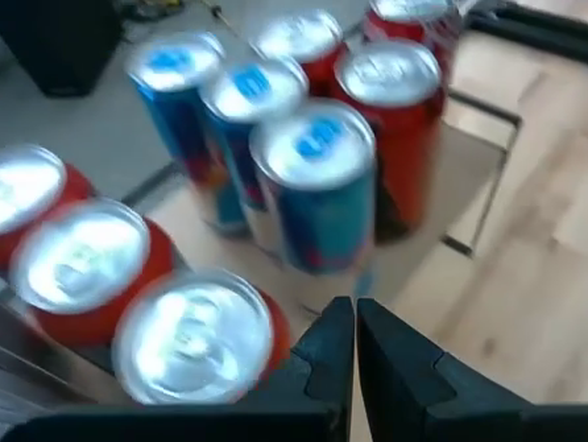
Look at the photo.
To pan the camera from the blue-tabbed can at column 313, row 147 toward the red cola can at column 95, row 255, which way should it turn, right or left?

Left

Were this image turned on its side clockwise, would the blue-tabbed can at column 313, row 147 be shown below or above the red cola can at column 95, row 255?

Below

